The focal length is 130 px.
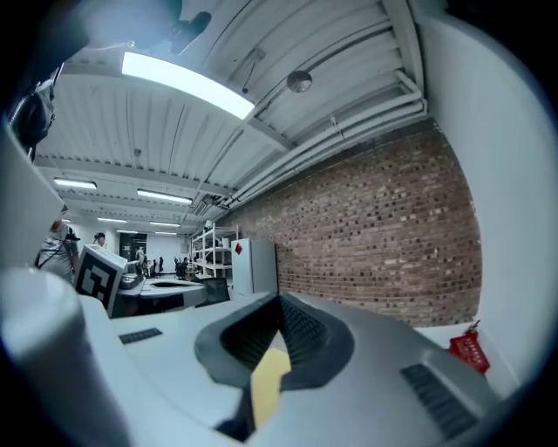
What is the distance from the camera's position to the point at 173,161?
5.742 feet

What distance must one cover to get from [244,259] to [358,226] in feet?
4.964

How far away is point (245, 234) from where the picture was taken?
285.6cm

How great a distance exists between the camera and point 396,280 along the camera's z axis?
1.010 m

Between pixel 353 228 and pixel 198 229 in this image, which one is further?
pixel 198 229

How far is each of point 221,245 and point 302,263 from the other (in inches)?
80.52

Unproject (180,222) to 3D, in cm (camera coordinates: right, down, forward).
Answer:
(-394.3, -9.5, 444.8)

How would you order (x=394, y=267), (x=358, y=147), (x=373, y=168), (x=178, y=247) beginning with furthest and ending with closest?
(x=178, y=247)
(x=358, y=147)
(x=373, y=168)
(x=394, y=267)

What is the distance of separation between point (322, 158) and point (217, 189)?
7.386 feet

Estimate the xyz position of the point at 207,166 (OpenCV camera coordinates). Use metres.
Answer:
(-1.317, -1.046, 2.076)

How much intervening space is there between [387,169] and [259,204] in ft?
7.138

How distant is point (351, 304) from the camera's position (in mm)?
1276

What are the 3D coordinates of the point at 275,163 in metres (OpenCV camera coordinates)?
(-0.064, -0.854, 1.750)

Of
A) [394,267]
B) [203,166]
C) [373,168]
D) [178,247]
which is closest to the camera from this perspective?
[394,267]

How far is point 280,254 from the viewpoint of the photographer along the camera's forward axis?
82.80 inches

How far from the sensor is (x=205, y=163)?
2.005m

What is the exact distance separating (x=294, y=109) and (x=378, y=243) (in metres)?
1.769

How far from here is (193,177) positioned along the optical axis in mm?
2327

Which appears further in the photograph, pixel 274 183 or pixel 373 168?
pixel 274 183

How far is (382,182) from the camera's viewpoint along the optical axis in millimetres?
1189

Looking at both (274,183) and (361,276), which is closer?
(361,276)

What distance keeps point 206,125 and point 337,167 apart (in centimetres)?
176.8

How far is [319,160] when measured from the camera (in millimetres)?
1728
